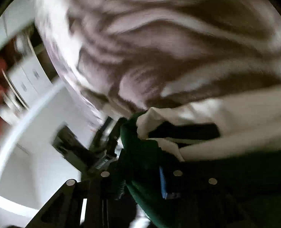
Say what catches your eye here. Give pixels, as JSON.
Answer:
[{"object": "blanket", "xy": [179, 59]}, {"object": "green cloth", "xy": [141, 150]}]

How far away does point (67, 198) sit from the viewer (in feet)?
0.167

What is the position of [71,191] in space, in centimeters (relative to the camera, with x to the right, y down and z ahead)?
(-4.9, 5.3, 5.8)

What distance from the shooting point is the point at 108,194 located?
0.208 ft

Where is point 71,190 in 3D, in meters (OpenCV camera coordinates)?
(-0.050, 0.053, 0.058)

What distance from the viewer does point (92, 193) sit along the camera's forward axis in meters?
0.058

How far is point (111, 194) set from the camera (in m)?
0.064

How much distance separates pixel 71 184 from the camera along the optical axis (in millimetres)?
64

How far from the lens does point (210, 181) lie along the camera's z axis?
0.058 meters

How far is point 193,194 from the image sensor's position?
0.053 metres

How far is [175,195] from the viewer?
0.190 feet
